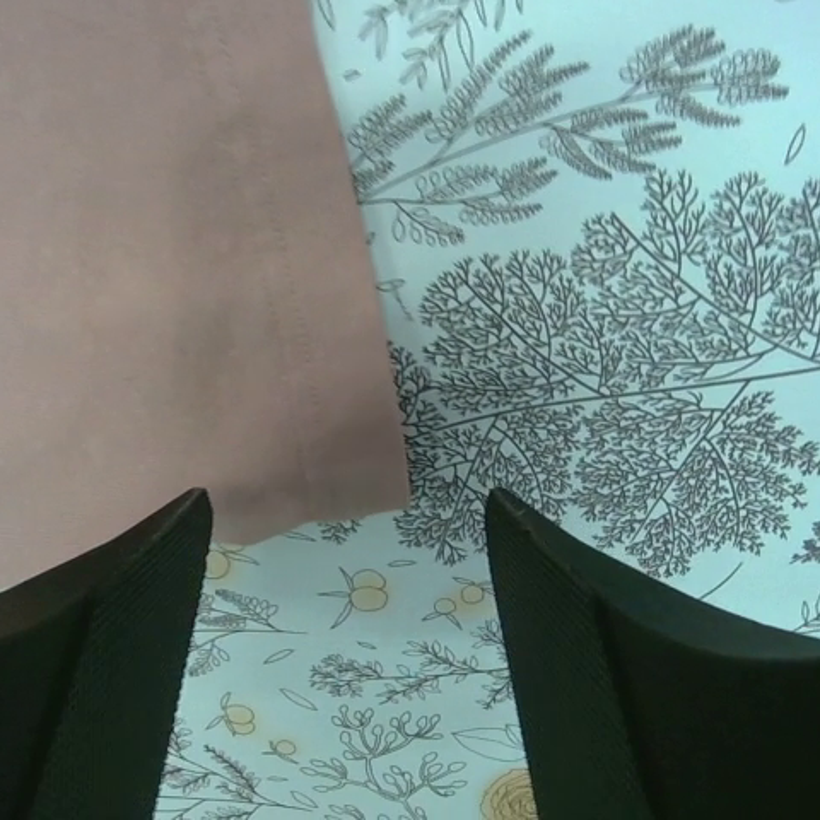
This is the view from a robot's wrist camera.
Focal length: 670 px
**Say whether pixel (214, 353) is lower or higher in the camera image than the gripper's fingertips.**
higher

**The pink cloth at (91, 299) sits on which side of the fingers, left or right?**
left

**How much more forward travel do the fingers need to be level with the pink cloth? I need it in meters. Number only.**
0.048

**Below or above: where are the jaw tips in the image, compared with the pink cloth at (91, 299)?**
below

